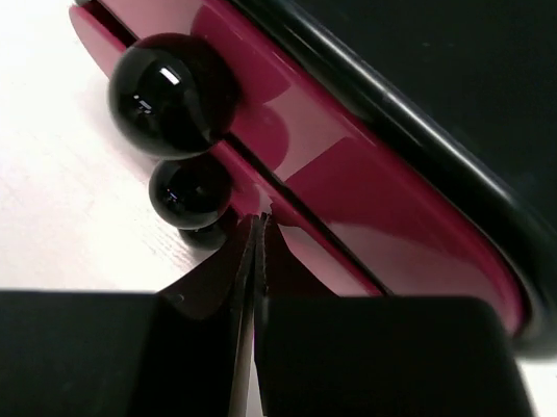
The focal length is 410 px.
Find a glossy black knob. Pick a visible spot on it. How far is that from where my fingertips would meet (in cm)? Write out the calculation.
Where the fingertips would meet: at (258, 225), depth ≈ 14.9 cm
Glossy black knob: at (173, 87), depth ≈ 8.8 cm
Forward = object depth - fingertip depth = 8.8 - 14.9 = -6.1 cm
Right of the fingertips ≈ -1.6 cm
Down from the fingertips ≈ -3.7 cm
Straight-line distance = sqrt(forward^2 + right^2 + down^2) = sqrt((-6.1)^2 + (-1.6)^2 + (-3.7)^2) = 7.3 cm
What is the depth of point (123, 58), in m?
0.094
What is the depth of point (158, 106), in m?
0.089
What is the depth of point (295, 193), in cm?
11.9
